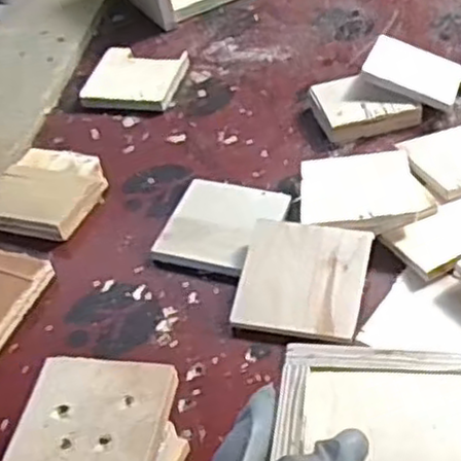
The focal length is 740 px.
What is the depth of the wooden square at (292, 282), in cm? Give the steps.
Opposite edges: (240, 270), (363, 290)
Actual span: about 9.3 cm
Span in pixels = sqrt((363 - 240)^2 + (290 - 270)^2) = 125 px
Distance = focal length * actual span / span in pixels = 740 * 9.3 / 125 = 55.1 cm
